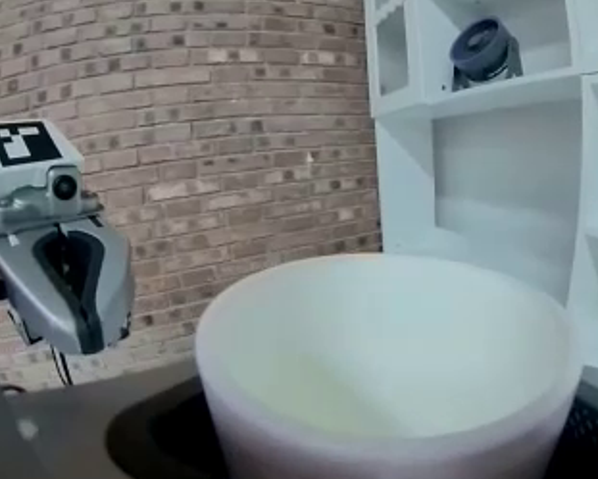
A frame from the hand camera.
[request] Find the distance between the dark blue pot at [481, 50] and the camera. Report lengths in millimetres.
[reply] approx. 481 mm
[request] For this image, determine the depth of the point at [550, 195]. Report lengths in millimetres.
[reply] approx. 576 mm
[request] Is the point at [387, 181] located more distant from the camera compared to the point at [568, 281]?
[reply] yep
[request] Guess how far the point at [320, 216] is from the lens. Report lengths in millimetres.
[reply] approx. 1100 mm
